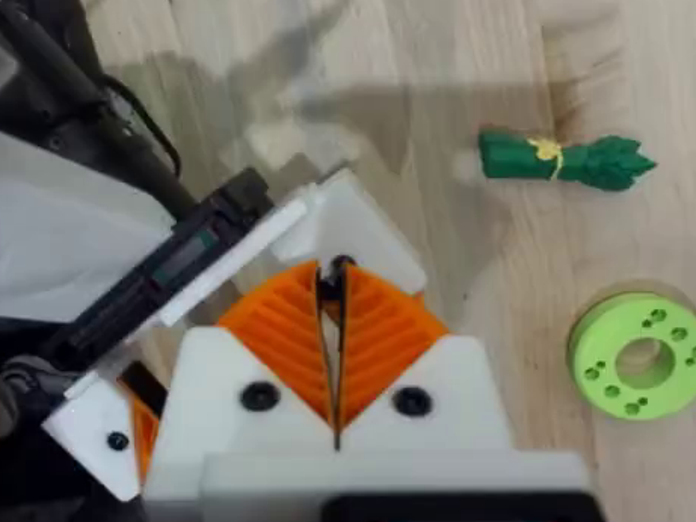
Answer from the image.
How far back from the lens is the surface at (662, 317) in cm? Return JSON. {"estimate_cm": 37.4}
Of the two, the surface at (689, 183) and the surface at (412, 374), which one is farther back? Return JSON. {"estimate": "surface at (689, 183)"}
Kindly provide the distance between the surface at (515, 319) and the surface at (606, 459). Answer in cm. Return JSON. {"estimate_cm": 13.1}
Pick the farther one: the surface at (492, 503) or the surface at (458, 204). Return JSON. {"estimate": "surface at (458, 204)"}
